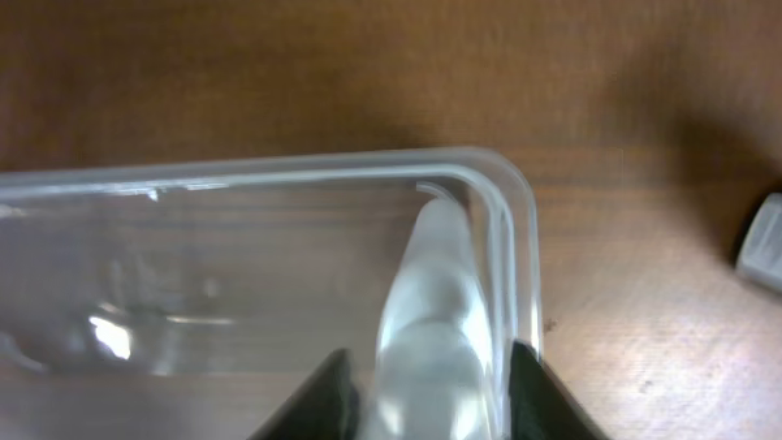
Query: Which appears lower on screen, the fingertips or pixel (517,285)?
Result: the fingertips
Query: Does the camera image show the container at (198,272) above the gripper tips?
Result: yes
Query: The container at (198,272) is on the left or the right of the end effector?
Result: left
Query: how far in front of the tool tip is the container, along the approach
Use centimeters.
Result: 13.3 cm
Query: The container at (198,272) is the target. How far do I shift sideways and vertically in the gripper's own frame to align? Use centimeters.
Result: 12.3 cm to the left, 5.7 cm down
